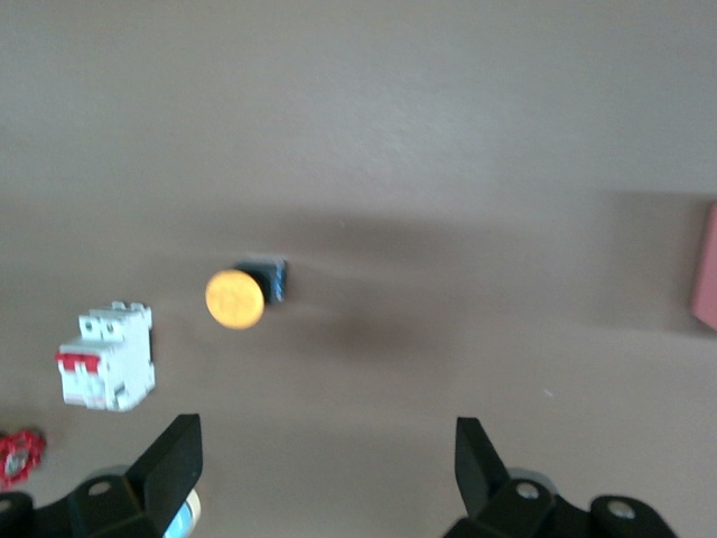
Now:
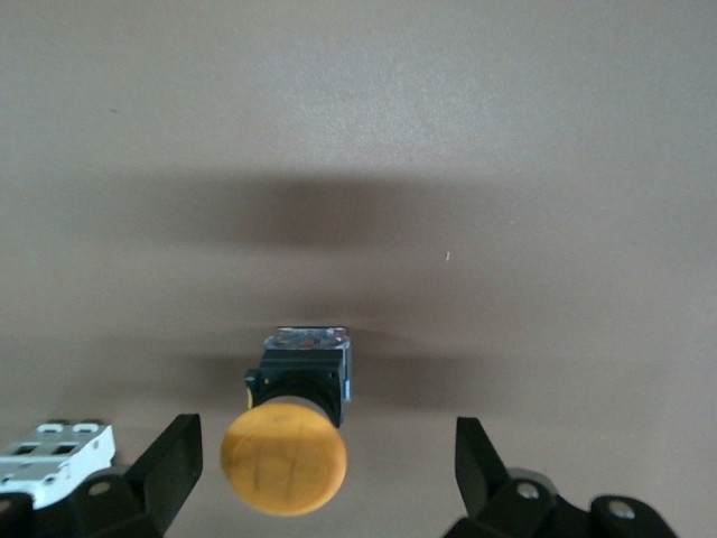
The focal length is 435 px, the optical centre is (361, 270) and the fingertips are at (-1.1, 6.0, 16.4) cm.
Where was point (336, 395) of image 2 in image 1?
[268, 282]
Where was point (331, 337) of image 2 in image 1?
[273, 264]
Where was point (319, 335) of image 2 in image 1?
[267, 263]
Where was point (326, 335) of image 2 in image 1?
[271, 263]
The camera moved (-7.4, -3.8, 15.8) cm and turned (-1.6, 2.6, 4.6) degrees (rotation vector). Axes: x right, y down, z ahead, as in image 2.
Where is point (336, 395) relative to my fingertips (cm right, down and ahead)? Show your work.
Match in image 1: (268, 282)
Lens distortion: small
Without the rotation = (268, 282) rotated by (1.6, -2.6, -4.6) degrees = (248, 278)
Parallax in y = 278 - 395 = -117 px
Pixels from centre = 278 - 270 = 8 px
Depth = (focal length * move down - pixels from centre * move ahead) / parallax = (435 * (-3.8) - 8 * 15.8) / (-117) = (-1653 - 126.4) / (-117) = -1779.4 / (-117) = 15.2 cm
Right of the camera = (x - centre x) * depth / focal length = (336 - 361) * 15.2 / 435 = -0.9 cm
Down from the camera = (y - centre y) * depth / focal length = (395 - 270) * 15.2 / 435 = 4.4 cm
From the fingertips = (right, down, depth) - fingertips = (-0.9, 4.4, 15.2) - (-1.1, 6.0, 16.4) = (0.2, -1.6, -1.2) cm
If I closed now, would that point be between the fingertips? maybe
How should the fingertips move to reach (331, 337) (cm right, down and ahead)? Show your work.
Match in image 1: (273, 264)
Lens distortion: small
Without the rotation = (273, 264) rotated by (1.6, -2.6, -4.6) degrees = (252, 260)
Parallax in x = 252 - 331 = -79 px
Pixels from centre = 252 - 361 = -109 px
Depth = (focal length * move right - pixels from centre * move ahead) / parallax = (435 * (-7.4) - (-109) * 15.8) / (-79) = (-3219 - (-1722.2)) / (-79) = -1496.8 / (-79) = 18.9 cm
Right of the camera = (x - centre x) * depth / focal length = (331 - 361) * 18.9 / 435 = -1.3 cm
Down from the camera = (y - centre y) * depth / focal length = (337 - 270) * 18.9 / 435 = 2.9 cm
From the fingertips = (right, down, depth) - fingertips = (-1.3, 2.9, 18.9) - (-1.1, 6.0, 16.4) = (-0.2, -3.1, 2.5) cm
If I closed now, would that point be between the fingertips? no
